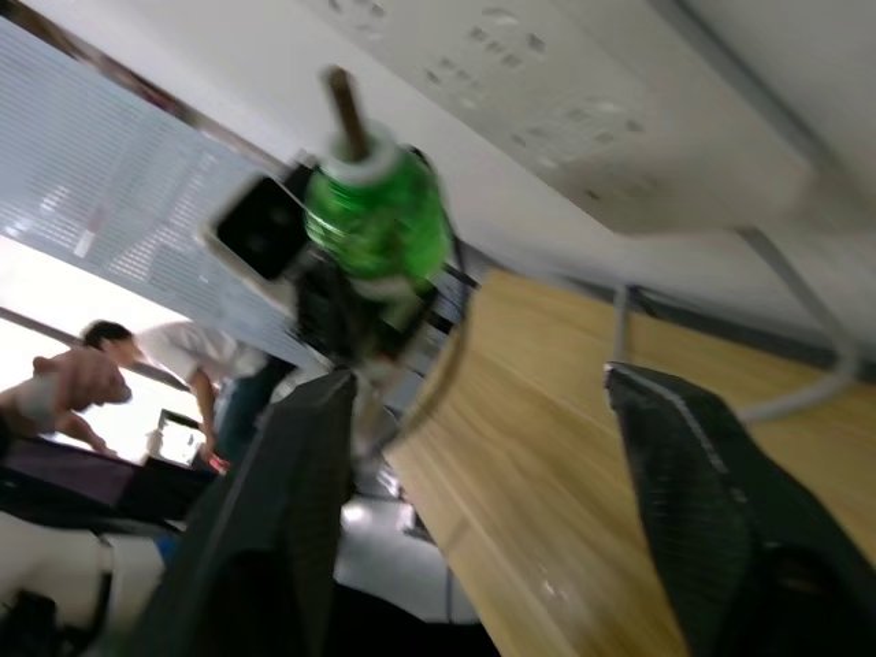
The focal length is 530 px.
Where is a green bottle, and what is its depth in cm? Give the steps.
Location: (375, 211)
Opposite edges: (334, 255), (432, 171)
Size in the image = √((432 - 334)² + (255 - 171)²) = 129 px
Actual size ≈ 4.1 cm
Depth = focal length × actual size / size in the image = 530 × 4.1 / 129 = 16.8 cm
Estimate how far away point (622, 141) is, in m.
0.173
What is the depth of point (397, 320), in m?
0.223
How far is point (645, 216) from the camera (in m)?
0.215
